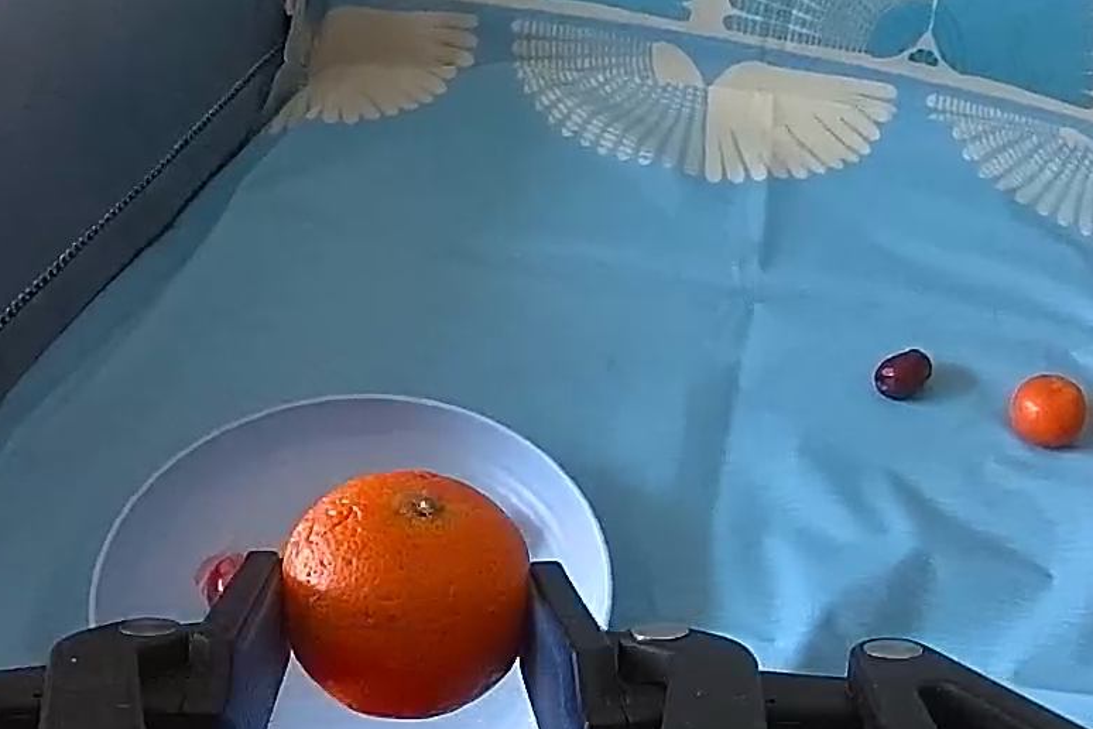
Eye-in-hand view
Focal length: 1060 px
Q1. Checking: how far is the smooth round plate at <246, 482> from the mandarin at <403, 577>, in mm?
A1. 330 millimetres

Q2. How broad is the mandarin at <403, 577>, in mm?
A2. 30 millimetres

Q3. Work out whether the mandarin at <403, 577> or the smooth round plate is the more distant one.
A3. The smooth round plate

